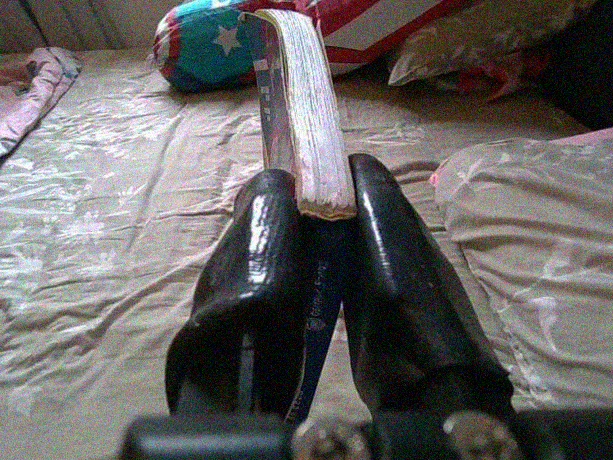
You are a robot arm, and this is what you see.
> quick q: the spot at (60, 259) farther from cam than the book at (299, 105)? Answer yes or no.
Yes
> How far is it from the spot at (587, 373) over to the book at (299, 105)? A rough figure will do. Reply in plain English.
Roughly 40 centimeters.
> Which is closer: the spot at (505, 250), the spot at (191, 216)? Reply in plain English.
The spot at (505, 250) is nearer the lens.
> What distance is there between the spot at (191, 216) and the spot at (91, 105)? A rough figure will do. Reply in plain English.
59 centimeters or so.
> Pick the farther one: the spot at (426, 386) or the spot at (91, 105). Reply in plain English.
The more distant is the spot at (91, 105).
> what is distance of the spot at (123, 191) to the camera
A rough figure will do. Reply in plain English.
About 74 centimeters from the camera.
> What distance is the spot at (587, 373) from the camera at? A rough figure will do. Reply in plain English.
Somewhere near 35 centimeters.
